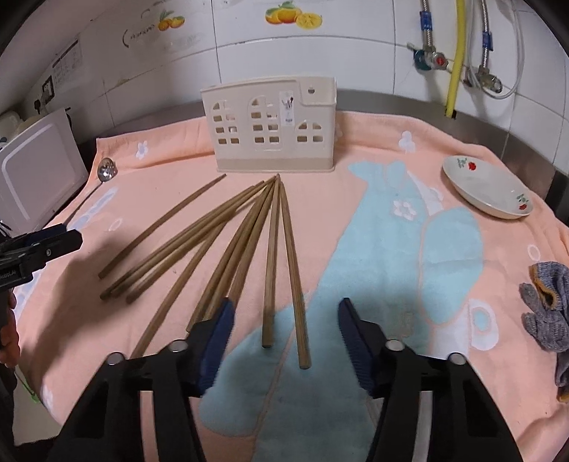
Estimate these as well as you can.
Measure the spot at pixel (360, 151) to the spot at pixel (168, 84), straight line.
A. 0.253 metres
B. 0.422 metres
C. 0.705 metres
B
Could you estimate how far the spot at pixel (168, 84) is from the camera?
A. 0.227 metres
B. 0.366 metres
B
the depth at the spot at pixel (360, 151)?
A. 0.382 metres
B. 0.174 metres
A
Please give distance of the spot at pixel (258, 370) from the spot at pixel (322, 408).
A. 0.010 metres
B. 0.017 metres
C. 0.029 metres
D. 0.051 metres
D
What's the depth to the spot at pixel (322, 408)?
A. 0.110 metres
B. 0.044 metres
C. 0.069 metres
A
